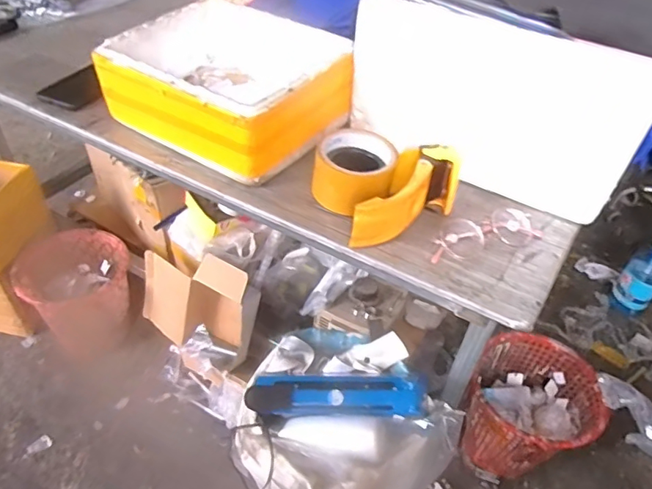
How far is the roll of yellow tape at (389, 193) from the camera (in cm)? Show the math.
Edges: (310, 188), (457, 188)
Physical size ≈ 17.4 cm
Size in pixels = 457 - 310 = 147 px
Focal length ≈ 510 px
Distance from the camera = focal length · physical size / size in pixels = 510 · 17.4 / 147 = 60.4 cm
